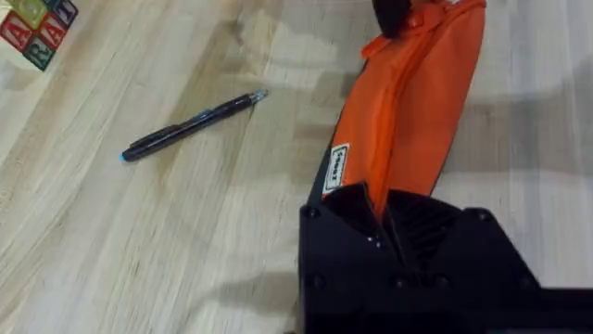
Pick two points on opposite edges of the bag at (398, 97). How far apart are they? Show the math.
True size ≈ 7.4 cm
Edge pixels: (355, 83), (459, 118)
Apparent size = √((459 − 355)² + (118 − 83)²) = 110 px
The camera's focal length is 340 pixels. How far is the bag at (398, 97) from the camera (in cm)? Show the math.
Depth = focal length × true size / apparent size = 340 × 7.4 / 110 = 22.9 cm
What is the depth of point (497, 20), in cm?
34.0
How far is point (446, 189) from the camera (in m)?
0.274
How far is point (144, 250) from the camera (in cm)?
27.7
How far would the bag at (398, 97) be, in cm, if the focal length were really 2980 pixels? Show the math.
Depth = focal length × true size / apparent size = 2980 × 7.4 / 110 = 200.5 cm
